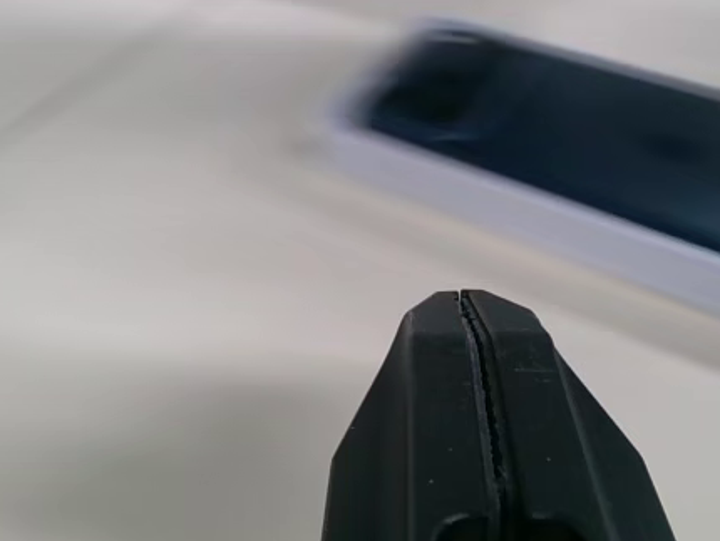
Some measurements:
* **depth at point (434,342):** 3in
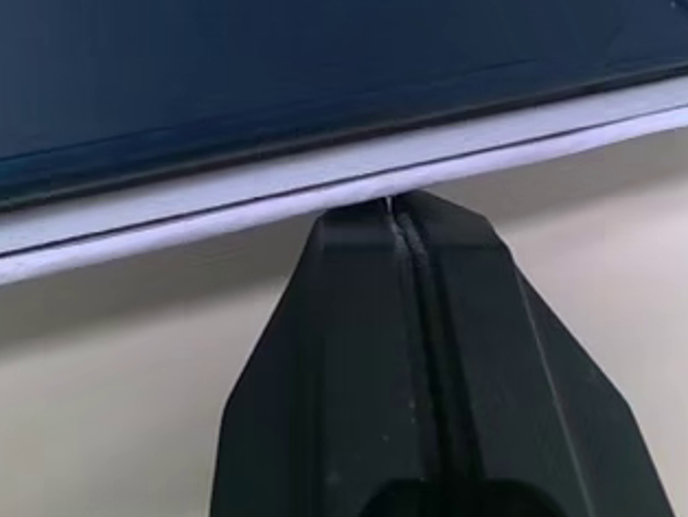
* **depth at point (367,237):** 3in
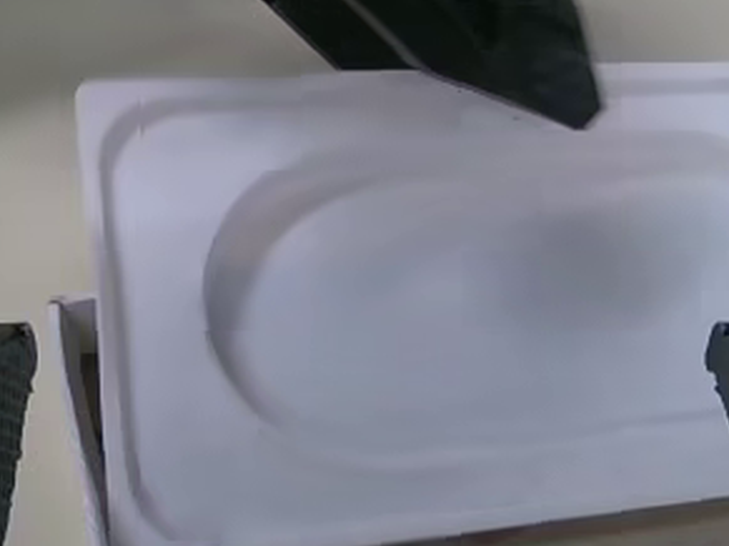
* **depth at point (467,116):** 7in
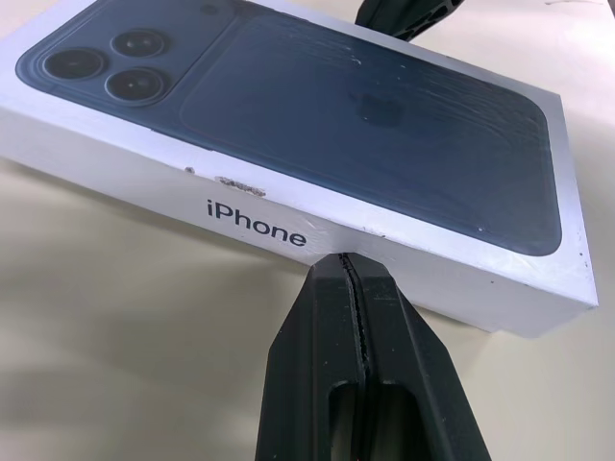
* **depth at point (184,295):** 5in
